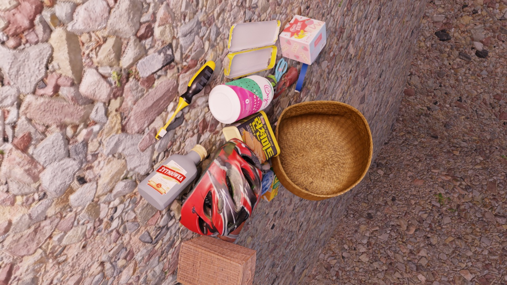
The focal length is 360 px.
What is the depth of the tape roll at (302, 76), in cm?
114.3
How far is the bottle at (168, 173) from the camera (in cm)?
77.0
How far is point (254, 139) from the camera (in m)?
0.90
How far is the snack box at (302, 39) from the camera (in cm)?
100.1
